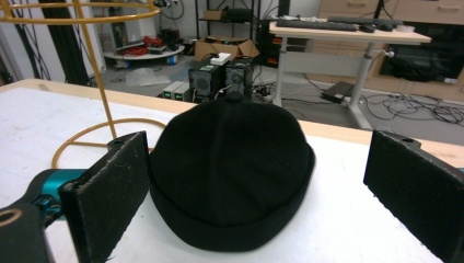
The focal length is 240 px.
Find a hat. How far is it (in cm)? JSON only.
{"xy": [232, 159], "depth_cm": 22.4}
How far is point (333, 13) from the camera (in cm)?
217.0
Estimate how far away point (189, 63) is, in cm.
295.6
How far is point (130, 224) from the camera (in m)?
0.233
